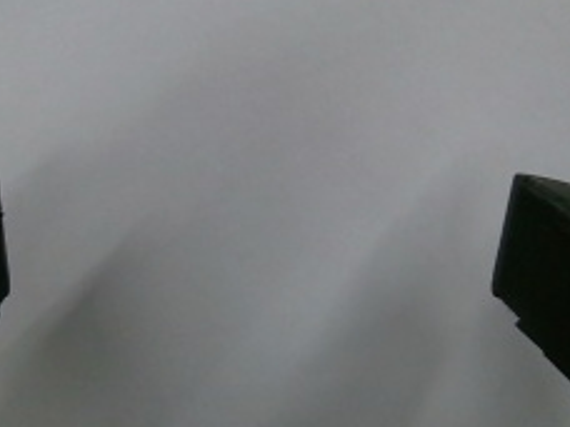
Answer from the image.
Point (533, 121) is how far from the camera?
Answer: around 14 centimetres
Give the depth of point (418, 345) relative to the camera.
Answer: around 12 centimetres
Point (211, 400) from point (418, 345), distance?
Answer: around 4 centimetres
